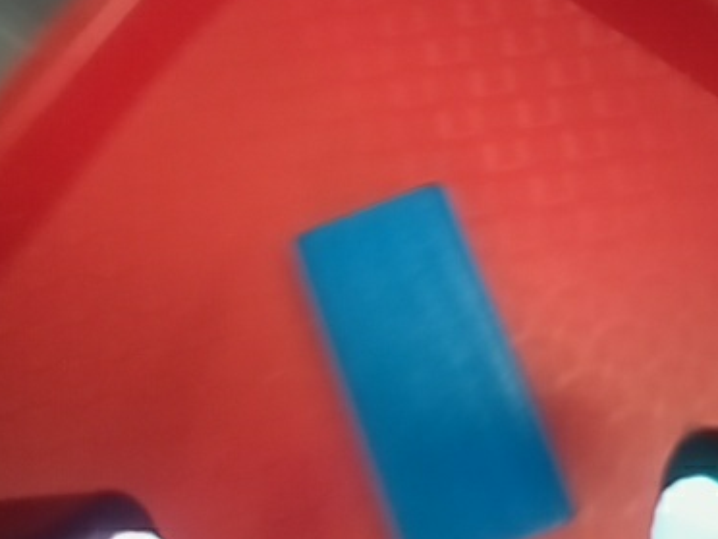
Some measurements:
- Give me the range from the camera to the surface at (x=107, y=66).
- 4.8 inches
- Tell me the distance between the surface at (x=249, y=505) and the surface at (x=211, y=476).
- 0.3 inches
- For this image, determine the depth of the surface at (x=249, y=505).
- 4.6 inches
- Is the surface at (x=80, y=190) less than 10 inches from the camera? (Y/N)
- Y
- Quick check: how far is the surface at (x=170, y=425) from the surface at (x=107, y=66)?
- 2.7 inches
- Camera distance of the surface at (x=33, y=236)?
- 5.0 inches
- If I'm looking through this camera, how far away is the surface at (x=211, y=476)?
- 4.6 inches
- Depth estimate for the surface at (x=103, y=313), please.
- 4.9 inches
